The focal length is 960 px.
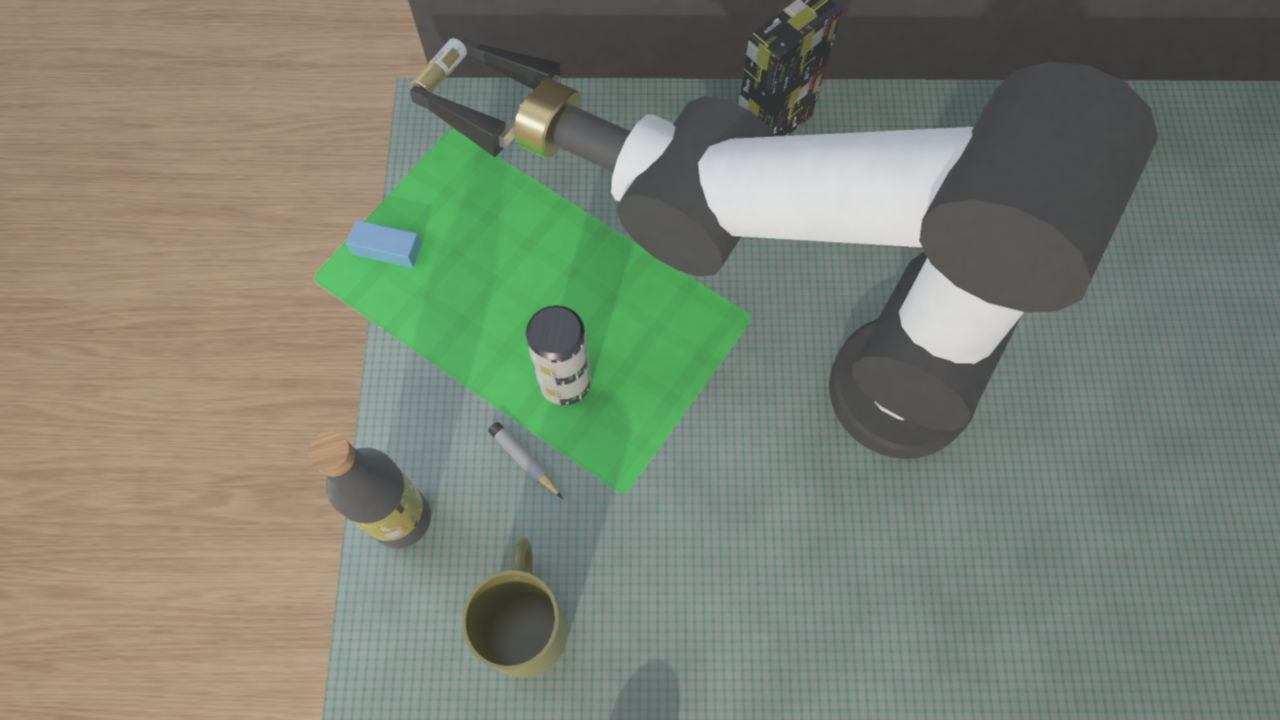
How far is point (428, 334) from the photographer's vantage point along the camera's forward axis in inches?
39.13

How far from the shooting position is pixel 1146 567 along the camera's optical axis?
2.981 feet

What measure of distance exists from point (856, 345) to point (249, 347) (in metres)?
1.176

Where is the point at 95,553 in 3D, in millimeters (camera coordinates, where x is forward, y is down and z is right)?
(1565, 317, -891)

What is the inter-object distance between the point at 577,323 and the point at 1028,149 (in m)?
0.412

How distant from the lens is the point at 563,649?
872 mm

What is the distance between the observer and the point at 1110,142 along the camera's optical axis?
1.891ft

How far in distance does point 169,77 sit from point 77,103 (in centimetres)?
18.1

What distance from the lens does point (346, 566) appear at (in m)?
0.906

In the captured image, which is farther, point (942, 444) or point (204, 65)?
point (204, 65)

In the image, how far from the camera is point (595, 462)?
94.4 centimetres

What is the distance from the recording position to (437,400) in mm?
968

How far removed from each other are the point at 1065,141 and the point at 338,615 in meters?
0.723

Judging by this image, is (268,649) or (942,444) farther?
(268,649)

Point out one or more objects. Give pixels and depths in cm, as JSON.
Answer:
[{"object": "box", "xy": [789, 64], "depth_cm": 94.0}]

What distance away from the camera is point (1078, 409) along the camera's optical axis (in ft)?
3.171

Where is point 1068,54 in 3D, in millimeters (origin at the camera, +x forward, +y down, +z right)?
(1305, -417, 585)

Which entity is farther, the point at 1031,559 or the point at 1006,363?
the point at 1006,363
